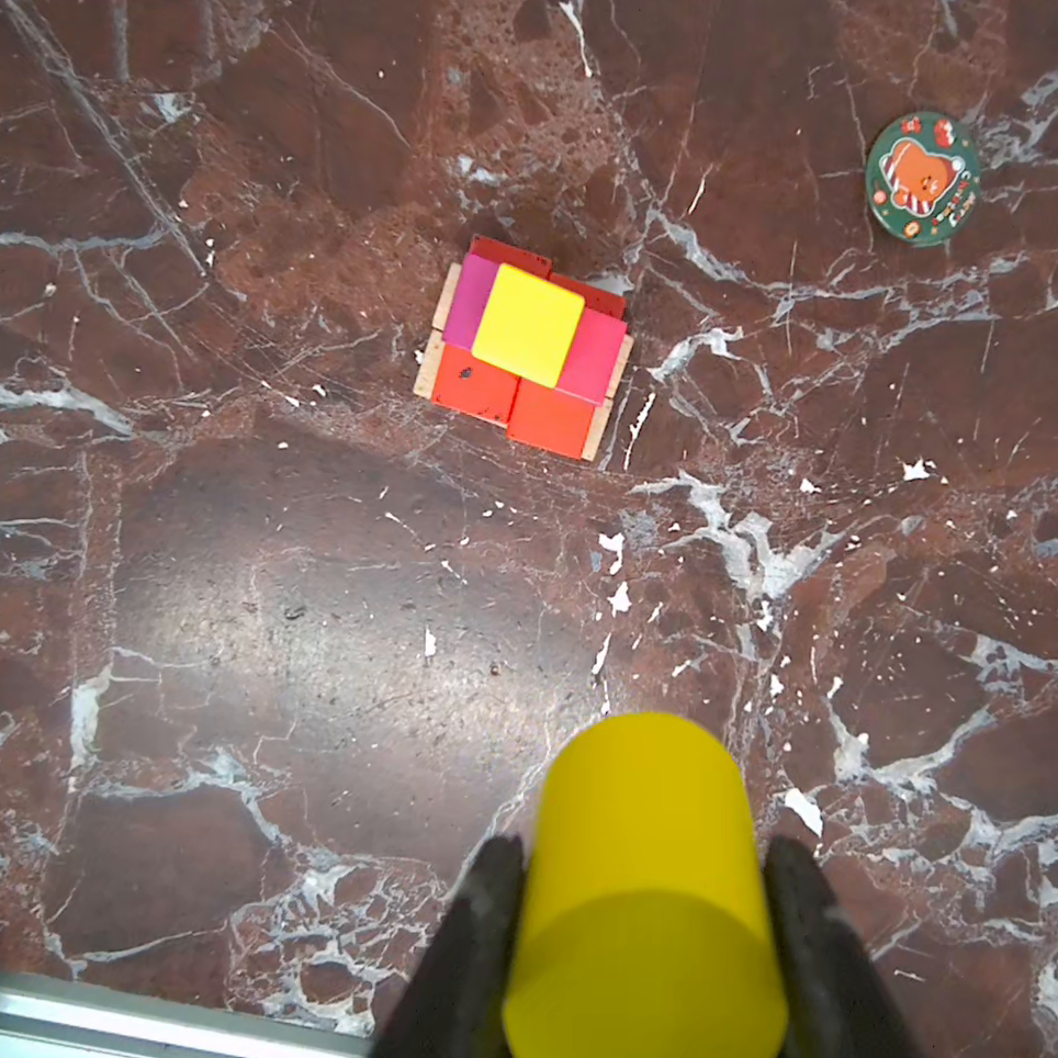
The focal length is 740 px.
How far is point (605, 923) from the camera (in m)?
0.076
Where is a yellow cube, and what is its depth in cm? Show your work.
Position in the image: (533, 314)
Edge pixels: (484, 309), (572, 342)
Size in the image = sqrt((572 - 484)^2 + (342 - 309)^2) = 94 px
True size ≈ 3.0 cm
Distance from the camera = focal length * true size / size in the image = 740 * 3.0 / 94 = 23.6 cm
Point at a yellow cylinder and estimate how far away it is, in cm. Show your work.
Position in the image: (643, 1013)
Edge pixels: (522, 908), (765, 908)
Size in the image = 765 - 522 = 243 px
True size ≈ 2.6 cm
Distance from the camera = focal length * true size / size in the image = 740 * 2.6 / 243 = 7.9 cm
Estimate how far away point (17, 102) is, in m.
0.271
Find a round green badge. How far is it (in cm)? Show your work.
Position in the image: (921, 162)
Edge pixels: (866, 178), (975, 178)
Size in the image = 975 - 866 = 109 px
True size ≈ 4.6 cm
Distance from the camera = focal length * true size / size in the image = 740 * 4.6 / 109 = 31.2 cm
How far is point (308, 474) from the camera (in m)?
0.303
